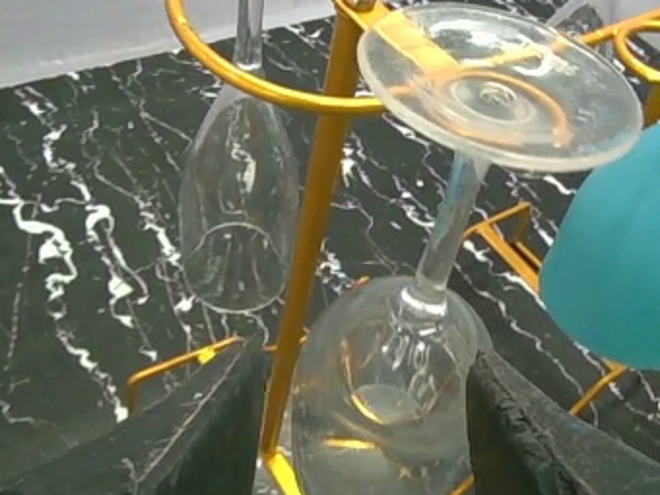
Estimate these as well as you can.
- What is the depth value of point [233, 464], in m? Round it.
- about 0.12 meters
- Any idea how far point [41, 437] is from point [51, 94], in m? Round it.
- about 0.34 meters
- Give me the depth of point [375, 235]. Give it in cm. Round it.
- about 61 centimeters
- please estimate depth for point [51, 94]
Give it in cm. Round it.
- about 68 centimeters
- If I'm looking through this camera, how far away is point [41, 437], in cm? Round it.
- about 46 centimeters
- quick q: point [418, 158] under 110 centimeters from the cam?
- yep
